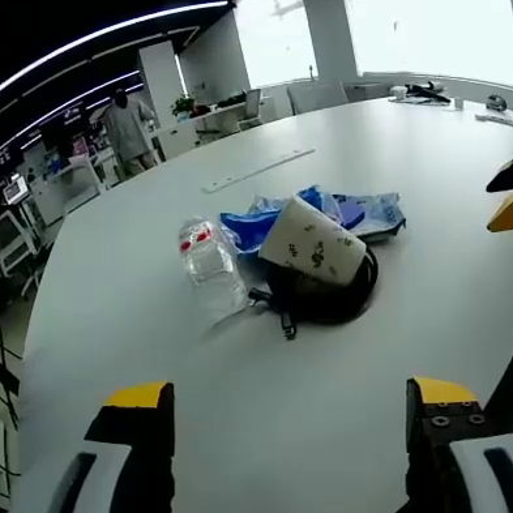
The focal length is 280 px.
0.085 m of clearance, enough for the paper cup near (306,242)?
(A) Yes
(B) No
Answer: A
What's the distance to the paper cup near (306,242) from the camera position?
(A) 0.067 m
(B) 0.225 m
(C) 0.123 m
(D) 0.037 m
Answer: B
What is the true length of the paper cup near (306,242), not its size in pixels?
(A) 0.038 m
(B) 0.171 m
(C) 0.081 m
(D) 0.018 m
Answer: C
